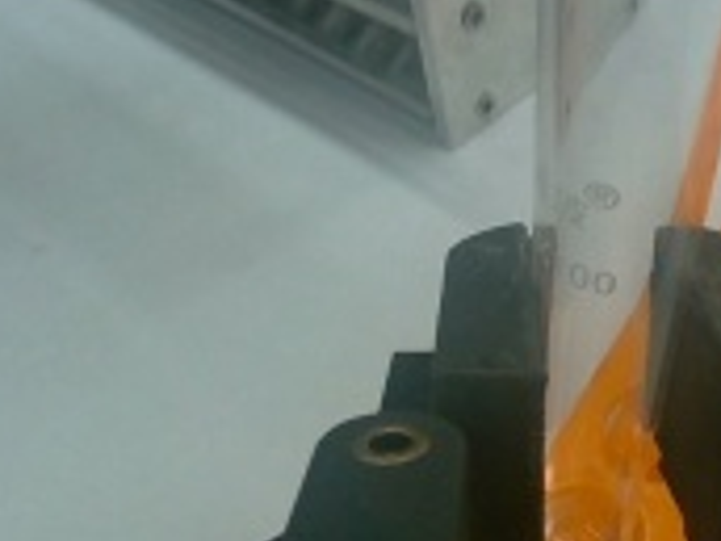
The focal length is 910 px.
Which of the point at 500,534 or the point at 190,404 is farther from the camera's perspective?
the point at 190,404

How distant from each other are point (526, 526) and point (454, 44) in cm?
20.0

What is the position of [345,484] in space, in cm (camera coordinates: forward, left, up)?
(6.9, 0.1, -1.6)

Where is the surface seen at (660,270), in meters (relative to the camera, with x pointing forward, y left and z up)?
(0.076, -0.026, 0.000)

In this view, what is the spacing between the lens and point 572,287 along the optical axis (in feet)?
0.26

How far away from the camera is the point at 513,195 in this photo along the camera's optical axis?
0.26 m

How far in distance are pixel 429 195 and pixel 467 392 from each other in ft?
0.63

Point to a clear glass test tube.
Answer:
(630, 60)

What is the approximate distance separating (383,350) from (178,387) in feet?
0.17

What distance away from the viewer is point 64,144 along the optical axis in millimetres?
323

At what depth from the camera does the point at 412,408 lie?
0.09 meters

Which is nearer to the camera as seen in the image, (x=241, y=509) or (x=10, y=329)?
(x=241, y=509)

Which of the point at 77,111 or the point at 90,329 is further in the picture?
the point at 77,111

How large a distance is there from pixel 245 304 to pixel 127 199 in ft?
0.21

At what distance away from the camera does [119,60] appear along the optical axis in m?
0.35

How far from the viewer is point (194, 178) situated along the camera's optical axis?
295 mm

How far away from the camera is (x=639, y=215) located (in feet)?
0.24

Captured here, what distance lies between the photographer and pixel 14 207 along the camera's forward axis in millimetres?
304
